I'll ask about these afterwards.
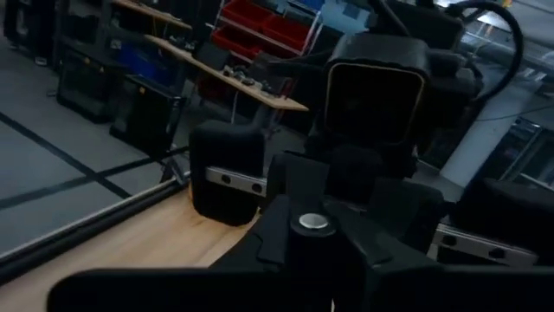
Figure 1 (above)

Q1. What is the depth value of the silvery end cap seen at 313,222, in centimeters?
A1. 8 centimeters

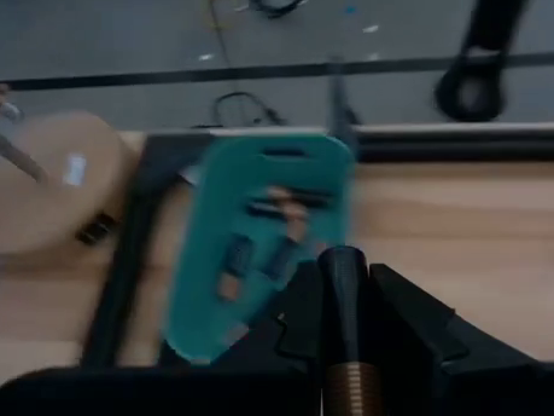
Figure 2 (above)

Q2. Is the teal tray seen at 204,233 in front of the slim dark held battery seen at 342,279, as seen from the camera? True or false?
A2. false

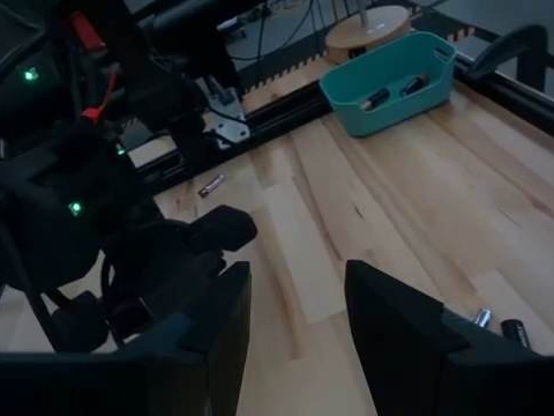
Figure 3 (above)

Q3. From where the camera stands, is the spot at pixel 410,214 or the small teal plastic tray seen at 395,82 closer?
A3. the spot at pixel 410,214

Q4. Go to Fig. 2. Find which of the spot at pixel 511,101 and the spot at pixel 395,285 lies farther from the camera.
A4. the spot at pixel 511,101

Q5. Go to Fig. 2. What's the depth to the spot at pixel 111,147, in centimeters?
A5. 34 centimeters

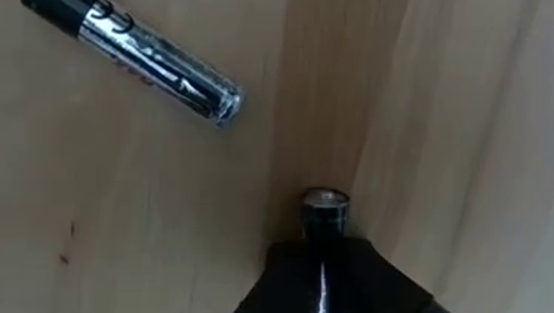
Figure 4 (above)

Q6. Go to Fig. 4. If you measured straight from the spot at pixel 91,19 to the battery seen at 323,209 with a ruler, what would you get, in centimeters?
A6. 5 centimeters

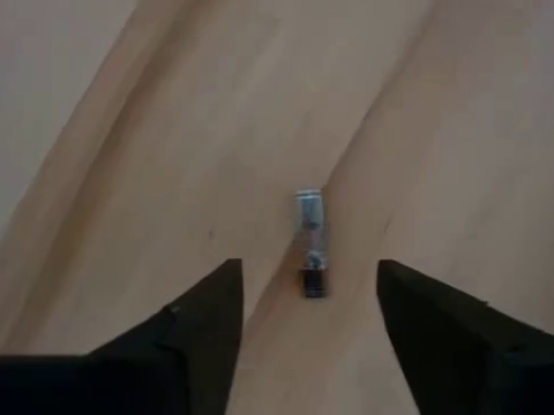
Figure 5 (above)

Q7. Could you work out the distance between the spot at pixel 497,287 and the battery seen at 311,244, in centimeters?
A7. 9 centimeters

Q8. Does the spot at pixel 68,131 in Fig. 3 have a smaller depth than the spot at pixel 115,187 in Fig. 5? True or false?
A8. false

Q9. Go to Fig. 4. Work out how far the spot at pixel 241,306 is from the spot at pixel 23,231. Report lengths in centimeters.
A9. 5 centimeters

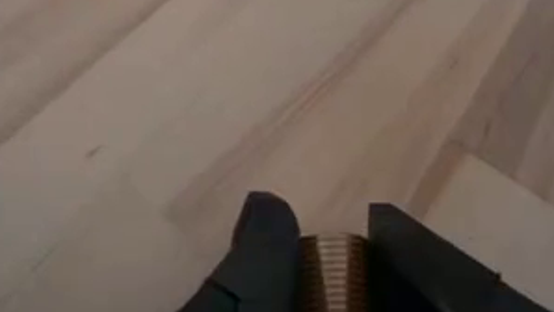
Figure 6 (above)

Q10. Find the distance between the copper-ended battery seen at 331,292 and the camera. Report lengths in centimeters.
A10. 9 centimeters

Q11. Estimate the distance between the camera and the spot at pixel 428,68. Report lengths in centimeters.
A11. 12 centimeters

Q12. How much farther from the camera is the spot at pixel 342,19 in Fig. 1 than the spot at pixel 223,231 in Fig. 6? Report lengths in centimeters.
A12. 356 centimeters

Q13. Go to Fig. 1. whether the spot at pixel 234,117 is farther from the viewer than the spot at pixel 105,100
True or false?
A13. true

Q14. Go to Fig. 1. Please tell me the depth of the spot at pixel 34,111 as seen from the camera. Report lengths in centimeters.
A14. 219 centimeters

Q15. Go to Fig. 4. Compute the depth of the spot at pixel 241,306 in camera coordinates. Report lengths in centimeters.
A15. 7 centimeters

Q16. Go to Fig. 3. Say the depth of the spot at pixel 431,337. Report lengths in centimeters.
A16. 6 centimeters

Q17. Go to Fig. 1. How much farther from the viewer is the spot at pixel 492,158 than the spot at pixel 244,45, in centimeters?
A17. 80 centimeters

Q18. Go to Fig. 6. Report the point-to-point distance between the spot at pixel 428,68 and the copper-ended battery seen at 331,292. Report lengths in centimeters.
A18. 6 centimeters

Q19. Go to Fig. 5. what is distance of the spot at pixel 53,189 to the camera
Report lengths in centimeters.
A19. 13 centimeters

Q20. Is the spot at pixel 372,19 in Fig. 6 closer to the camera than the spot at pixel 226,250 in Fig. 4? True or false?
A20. false

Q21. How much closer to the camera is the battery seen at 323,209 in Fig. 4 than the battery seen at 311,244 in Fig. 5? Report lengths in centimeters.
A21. 6 centimeters

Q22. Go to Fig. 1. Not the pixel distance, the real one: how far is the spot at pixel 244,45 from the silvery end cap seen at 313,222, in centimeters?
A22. 354 centimeters

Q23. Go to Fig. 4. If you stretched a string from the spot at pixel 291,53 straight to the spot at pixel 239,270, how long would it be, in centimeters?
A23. 5 centimeters

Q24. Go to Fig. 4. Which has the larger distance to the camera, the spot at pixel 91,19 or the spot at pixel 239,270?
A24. the spot at pixel 239,270

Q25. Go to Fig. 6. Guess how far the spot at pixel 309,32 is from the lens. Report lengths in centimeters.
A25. 12 centimeters

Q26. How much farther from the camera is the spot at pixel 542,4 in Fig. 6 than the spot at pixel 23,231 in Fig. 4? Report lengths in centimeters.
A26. 4 centimeters

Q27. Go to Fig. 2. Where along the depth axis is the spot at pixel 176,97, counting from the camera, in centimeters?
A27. 163 centimeters

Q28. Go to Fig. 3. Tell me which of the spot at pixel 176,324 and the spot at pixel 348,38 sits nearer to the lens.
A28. the spot at pixel 176,324

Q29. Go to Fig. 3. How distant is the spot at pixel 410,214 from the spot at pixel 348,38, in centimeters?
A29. 38 centimeters

